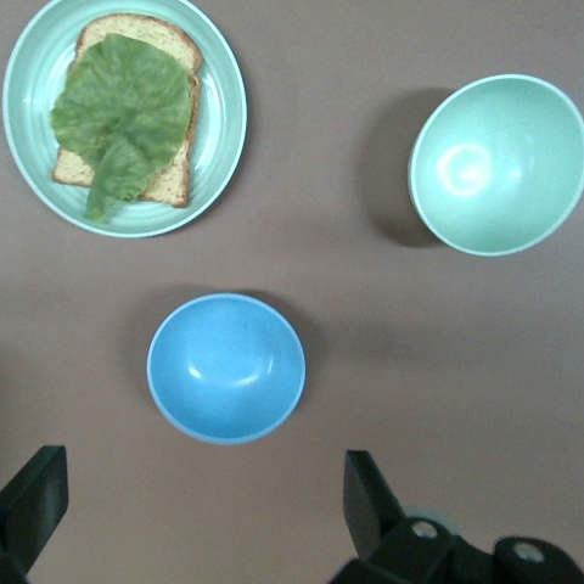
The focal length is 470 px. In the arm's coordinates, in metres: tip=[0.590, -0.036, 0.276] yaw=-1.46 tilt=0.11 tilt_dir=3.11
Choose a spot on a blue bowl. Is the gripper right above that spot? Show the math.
Blue bowl: pixel (225, 368)
Going straight down, the gripper lands at: (229, 310)
Offset right in the picture ≈ -0.005 m
Offset up in the picture ≈ -0.060 m
Picture right, in the arm's axes = (cos(yaw), sin(yaw)) = (cos(-1.46), sin(-1.46)) = (0.111, -0.994)
Picture up, in the arm's axes = (-sin(yaw), cos(yaw)) = (0.994, 0.111)
Move = offset right · picture right + offset up · picture up = -0.005 · (0.111, -0.994) + (-0.060) · (0.994, 0.111) = (-0.060, -0.002) m
Target = tip + move = (0.590, -0.036) + (-0.060, -0.002) = (0.530, -0.038) m
Distance to move = √((-0.060)² + (-0.002)²) = 0.060 m
Lined up (within 0.02 m)? 0.060 ≥ 0.02, so no
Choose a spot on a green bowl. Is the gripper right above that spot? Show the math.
Green bowl: pixel (498, 167)
Going straight down, the gripper lands at: (229, 310)
Offset right in the picture ≈ 0.233 m
Offset up in the picture ≈ 0.121 m
Picture right, in the arm's axes = (cos(yaw), sin(yaw)) = (cos(-1.46), sin(-1.46)) = (0.111, -0.994)
Picture up, in the arm's axes = (-sin(yaw), cos(yaw)) = (0.994, 0.111)
Move = offset right · picture right + offset up · picture up = 0.233 · (0.111, -0.994) + 0.121 · (0.994, 0.111) = (0.146, -0.218) m
Target = tip + move = (0.590, -0.036) + (0.146, -0.218) = (0.736, -0.254) m
Distance to move = √(0.146² + (-0.218)²) = 0.262 m
Lined up (within 0.02 m)? 0.262 ≥ 0.02, so no
